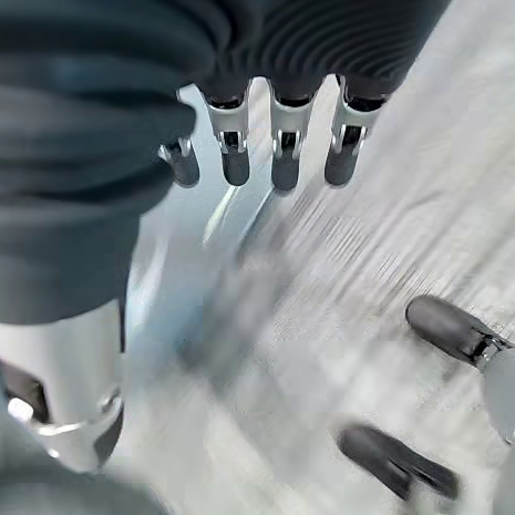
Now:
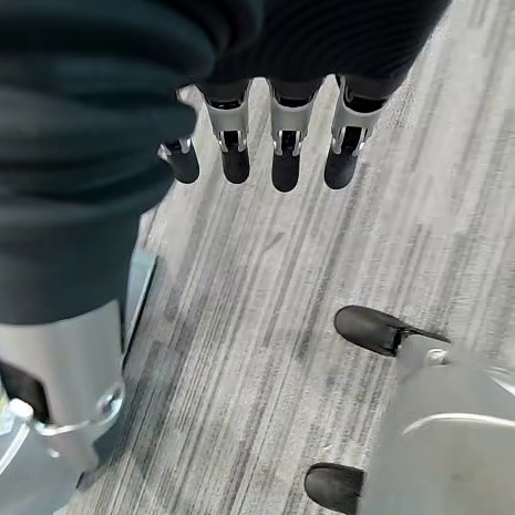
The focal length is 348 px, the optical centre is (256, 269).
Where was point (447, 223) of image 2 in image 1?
out of view
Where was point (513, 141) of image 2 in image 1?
out of view
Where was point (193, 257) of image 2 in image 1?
[313, 195]
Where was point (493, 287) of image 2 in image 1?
out of view
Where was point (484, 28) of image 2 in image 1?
out of view
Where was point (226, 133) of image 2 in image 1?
on the gripper
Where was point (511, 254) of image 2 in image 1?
out of view
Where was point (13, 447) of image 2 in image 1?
hidden
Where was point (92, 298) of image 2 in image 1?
on the gripper
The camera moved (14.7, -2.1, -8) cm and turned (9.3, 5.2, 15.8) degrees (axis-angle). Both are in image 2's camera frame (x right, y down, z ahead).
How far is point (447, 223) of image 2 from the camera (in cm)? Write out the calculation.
Match in image 1: out of view, so can't triangulate
Depth by eye ~ 59.1 cm
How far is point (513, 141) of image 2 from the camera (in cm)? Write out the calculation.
Match in image 1: out of view, so can't triangulate
Depth by eye ~ 58.1 cm
